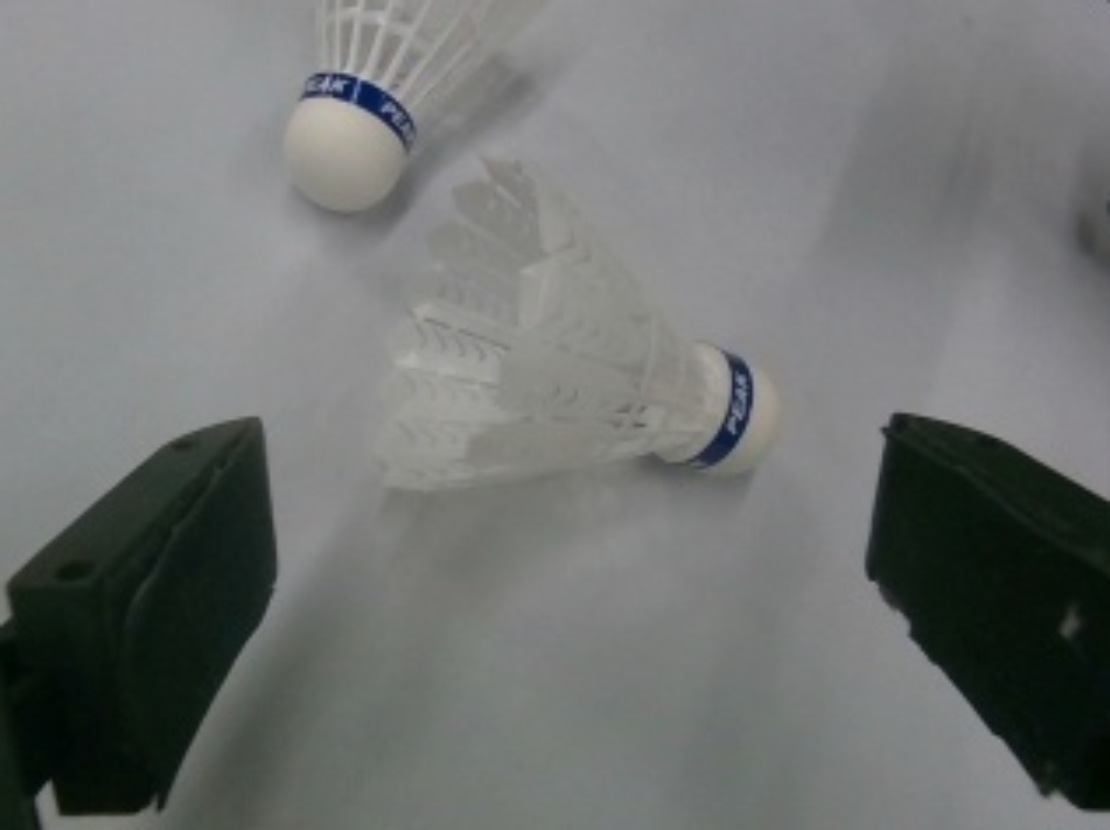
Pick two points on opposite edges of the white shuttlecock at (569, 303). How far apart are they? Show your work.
Actual span ≈ 4.6 cm
Opposite edges: (564, 200), (579, 462)
Span in pixels = √((579 - 564)² + (462 - 200)²) = 262 px
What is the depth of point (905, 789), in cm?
15.1
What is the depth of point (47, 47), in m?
0.176
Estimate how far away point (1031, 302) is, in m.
0.226
